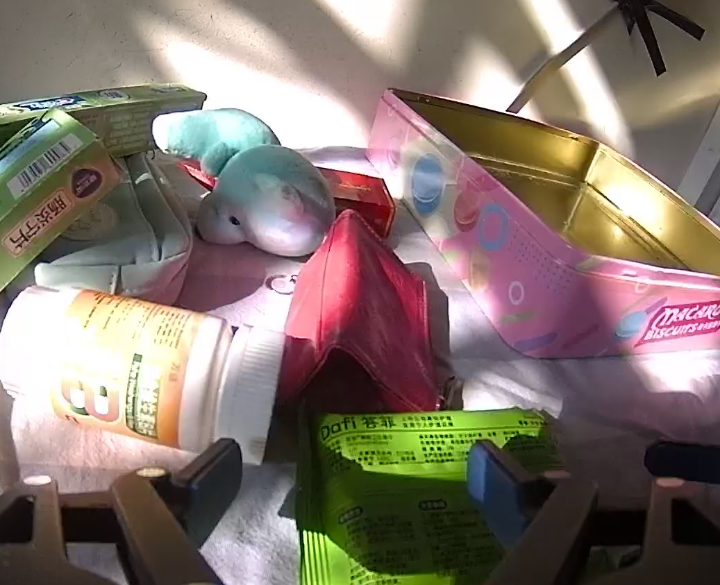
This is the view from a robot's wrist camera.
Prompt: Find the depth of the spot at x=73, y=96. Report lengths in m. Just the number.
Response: 0.280

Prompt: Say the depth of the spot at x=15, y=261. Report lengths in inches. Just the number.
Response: 7.3

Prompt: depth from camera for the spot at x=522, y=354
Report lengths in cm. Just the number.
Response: 29.6

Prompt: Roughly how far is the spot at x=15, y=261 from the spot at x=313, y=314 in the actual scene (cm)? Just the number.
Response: 13.2

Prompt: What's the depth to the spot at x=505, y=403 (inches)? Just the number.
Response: 10.2

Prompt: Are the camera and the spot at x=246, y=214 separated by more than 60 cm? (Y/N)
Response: N.

